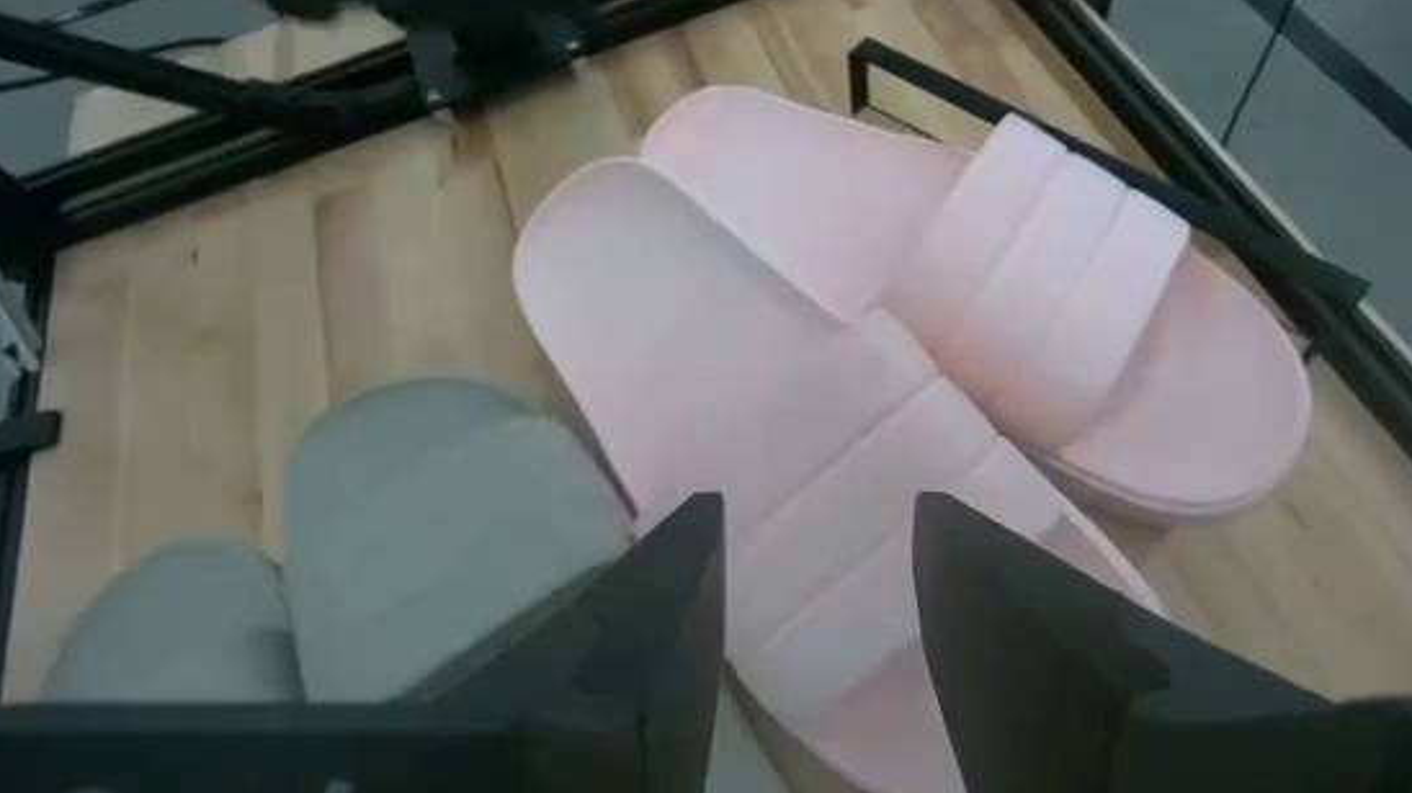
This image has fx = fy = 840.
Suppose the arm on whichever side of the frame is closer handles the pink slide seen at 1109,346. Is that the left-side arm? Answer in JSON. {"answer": "no"}
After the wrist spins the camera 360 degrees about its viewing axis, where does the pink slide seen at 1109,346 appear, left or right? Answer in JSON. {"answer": "right"}
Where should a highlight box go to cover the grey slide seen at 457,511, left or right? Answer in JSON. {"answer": "left"}
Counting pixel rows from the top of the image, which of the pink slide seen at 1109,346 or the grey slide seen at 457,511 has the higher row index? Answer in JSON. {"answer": "the grey slide"}
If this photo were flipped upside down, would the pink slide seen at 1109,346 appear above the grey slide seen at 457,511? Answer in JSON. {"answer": "no"}
